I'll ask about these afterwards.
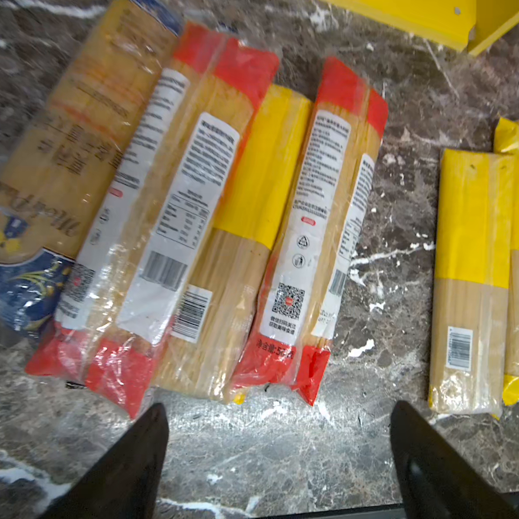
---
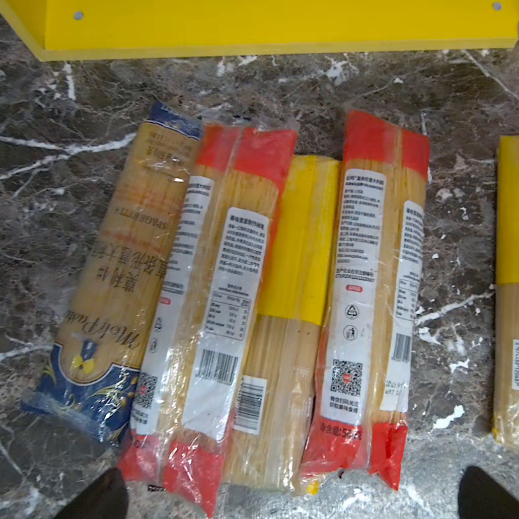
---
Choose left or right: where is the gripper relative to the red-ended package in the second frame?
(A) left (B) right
(A) left
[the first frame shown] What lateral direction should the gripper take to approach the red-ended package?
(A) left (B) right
(A) left
